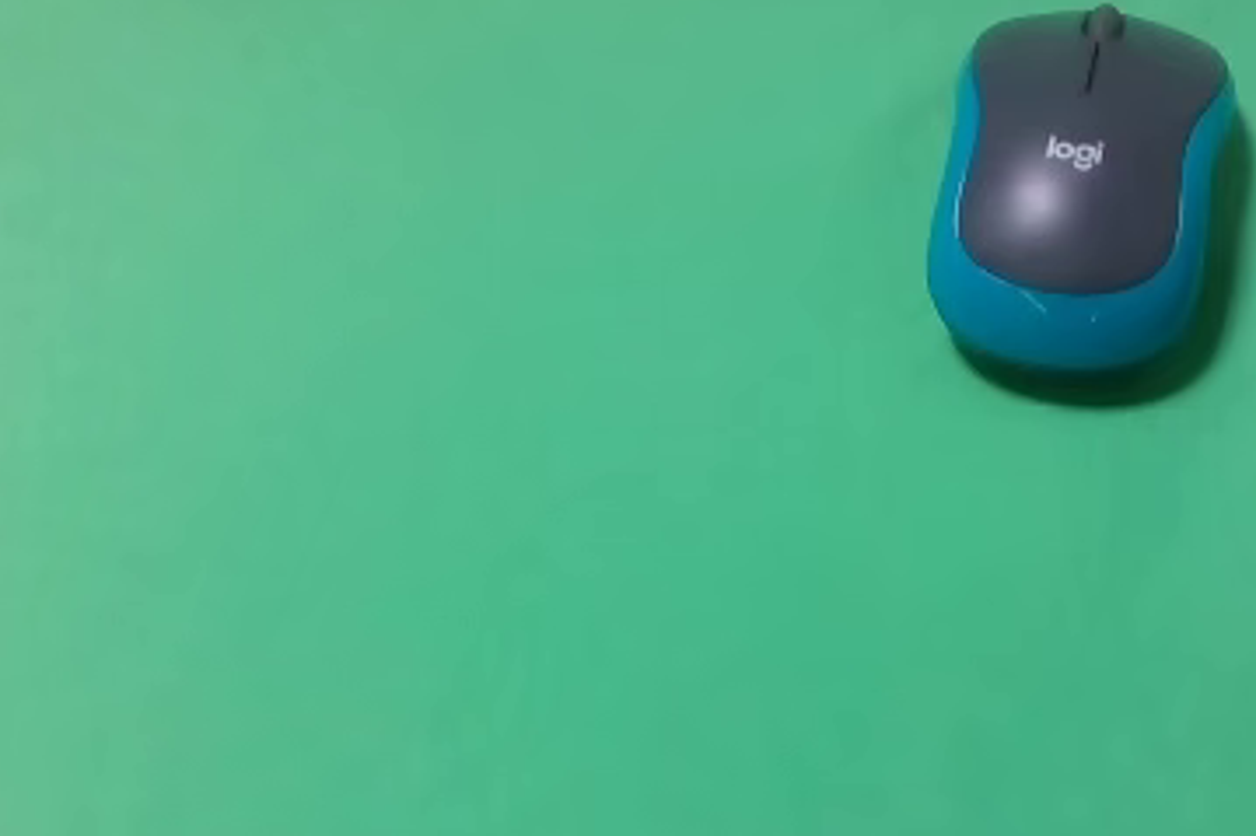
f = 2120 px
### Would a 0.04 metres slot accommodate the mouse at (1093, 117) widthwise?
no

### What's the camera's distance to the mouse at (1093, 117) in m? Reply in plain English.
Estimated at 0.417 metres.

